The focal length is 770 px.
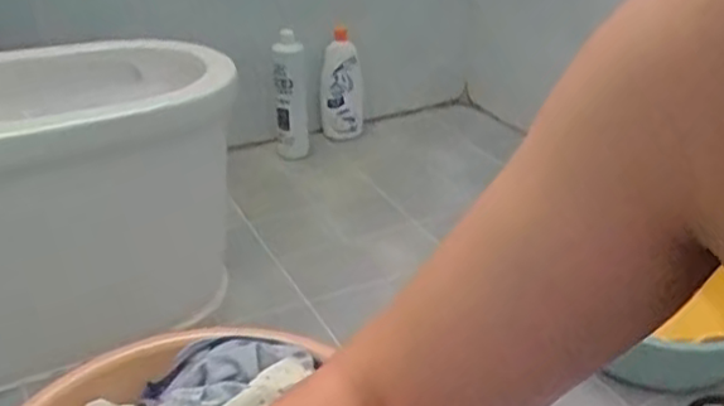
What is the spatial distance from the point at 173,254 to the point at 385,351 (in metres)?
1.095

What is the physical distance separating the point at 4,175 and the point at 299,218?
712 mm

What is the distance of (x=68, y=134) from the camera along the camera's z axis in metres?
1.039

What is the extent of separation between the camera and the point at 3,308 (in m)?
1.194

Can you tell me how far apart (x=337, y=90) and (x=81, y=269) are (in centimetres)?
89.1

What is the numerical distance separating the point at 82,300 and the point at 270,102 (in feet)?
2.237

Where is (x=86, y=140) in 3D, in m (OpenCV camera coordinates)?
(-0.378, -0.086, 1.052)

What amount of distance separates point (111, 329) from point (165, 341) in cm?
47.0

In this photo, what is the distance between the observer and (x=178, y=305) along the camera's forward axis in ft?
4.877

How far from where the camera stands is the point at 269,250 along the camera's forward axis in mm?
1488

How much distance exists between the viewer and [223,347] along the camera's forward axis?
934 mm

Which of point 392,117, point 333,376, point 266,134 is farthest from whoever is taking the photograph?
point 392,117

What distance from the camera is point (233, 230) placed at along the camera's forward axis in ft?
4.892

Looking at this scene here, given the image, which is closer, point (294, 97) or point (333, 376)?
point (333, 376)

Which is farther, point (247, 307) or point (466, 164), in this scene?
point (466, 164)

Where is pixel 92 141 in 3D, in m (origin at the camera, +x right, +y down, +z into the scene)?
(-0.370, -0.084, 1.055)

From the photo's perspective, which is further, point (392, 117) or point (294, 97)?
point (392, 117)

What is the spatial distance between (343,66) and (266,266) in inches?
26.25

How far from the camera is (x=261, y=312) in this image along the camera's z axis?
4.521ft

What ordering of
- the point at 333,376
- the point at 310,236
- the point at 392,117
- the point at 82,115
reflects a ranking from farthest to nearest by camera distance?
the point at 392,117 > the point at 310,236 > the point at 82,115 > the point at 333,376

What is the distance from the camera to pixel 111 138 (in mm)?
1056

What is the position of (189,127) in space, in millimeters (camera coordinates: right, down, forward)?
(-250, -109, 1115)

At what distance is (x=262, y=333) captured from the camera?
979 millimetres
